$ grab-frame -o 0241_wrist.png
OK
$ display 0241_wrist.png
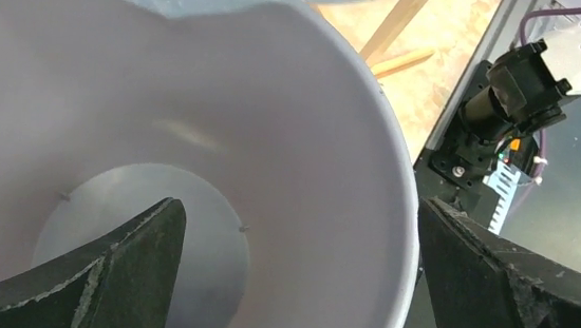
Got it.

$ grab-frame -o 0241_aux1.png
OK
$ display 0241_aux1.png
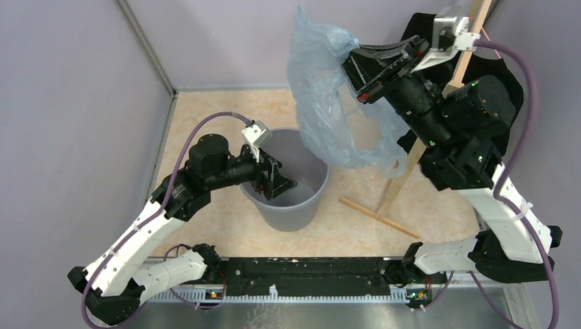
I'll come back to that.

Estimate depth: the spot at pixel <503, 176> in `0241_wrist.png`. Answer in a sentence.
The z-distance from the camera to the spot at pixel <503, 176> in `0241_wrist.png` is 22.6 inches.
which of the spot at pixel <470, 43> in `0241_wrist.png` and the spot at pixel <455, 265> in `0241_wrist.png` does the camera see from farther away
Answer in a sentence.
When the spot at pixel <470, 43> in `0241_wrist.png` and the spot at pixel <455, 265> in `0241_wrist.png` are compared by camera distance, the farther is the spot at pixel <470, 43> in `0241_wrist.png`.
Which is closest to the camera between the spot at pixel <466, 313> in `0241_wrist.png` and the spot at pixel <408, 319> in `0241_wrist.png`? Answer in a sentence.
Comparing the spot at pixel <466, 313> in `0241_wrist.png` with the spot at pixel <408, 319> in `0241_wrist.png`, the nearer to the camera is the spot at pixel <466, 313> in `0241_wrist.png`.
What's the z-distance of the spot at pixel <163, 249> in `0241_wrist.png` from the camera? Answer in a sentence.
The spot at pixel <163, 249> in `0241_wrist.png` lies at roughly 5.1 inches from the camera.
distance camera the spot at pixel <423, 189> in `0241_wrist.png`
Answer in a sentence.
The spot at pixel <423, 189> in `0241_wrist.png` has a depth from the camera of 21.0 inches.
